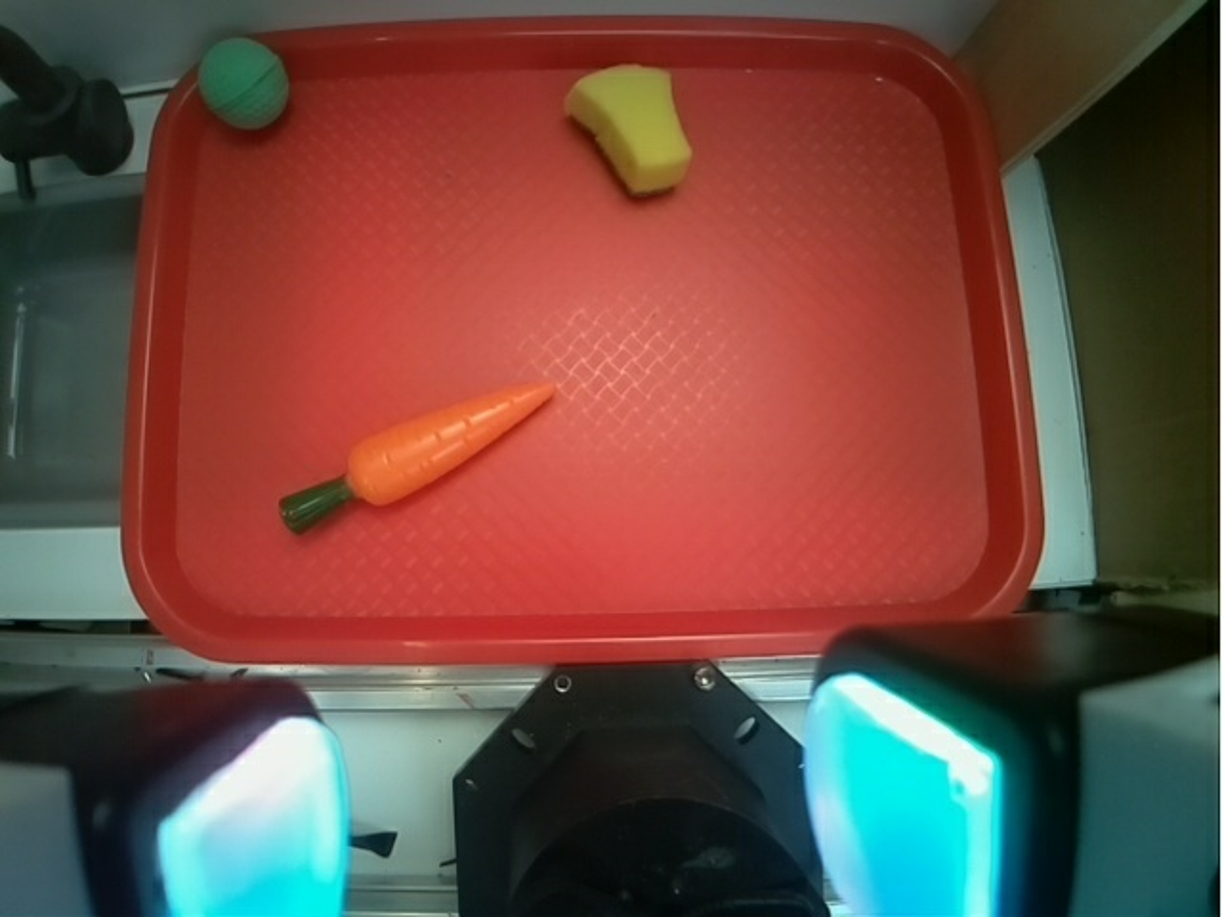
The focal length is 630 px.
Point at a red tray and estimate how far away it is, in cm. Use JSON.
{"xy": [804, 478], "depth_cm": 29.5}
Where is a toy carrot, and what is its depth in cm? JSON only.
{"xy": [426, 449], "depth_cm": 27.4}
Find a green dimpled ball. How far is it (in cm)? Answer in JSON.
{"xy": [243, 83], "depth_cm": 27.7}
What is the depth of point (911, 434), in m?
0.299
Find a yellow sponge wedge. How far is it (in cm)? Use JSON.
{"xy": [632, 127], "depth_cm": 28.6}
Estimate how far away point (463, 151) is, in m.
0.303
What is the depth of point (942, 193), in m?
0.308
